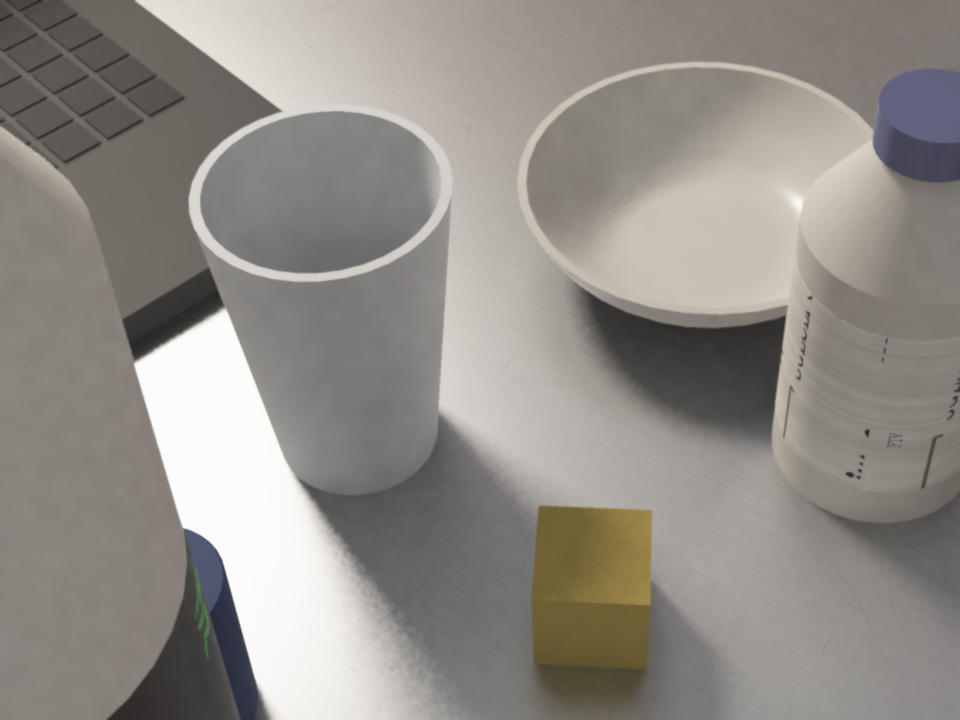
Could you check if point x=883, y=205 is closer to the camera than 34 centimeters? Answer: no
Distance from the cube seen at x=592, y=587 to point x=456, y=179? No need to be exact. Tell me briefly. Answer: Between point x=456, y=179 and the cube seen at x=592, y=587, the distance is 21 centimeters.
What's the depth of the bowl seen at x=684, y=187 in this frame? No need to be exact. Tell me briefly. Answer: The distance from the camera to the bowl seen at x=684, y=187 is 60 centimeters.
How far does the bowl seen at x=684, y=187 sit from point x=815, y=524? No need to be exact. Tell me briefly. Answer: From point x=815, y=524 to the bowl seen at x=684, y=187 it is 15 centimeters.
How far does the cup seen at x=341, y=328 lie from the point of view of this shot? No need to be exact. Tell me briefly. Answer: From the lens, the cup seen at x=341, y=328 is about 45 centimeters away.
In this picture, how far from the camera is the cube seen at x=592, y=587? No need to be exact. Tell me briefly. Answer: From the lens, the cube seen at x=592, y=587 is about 45 centimeters away.
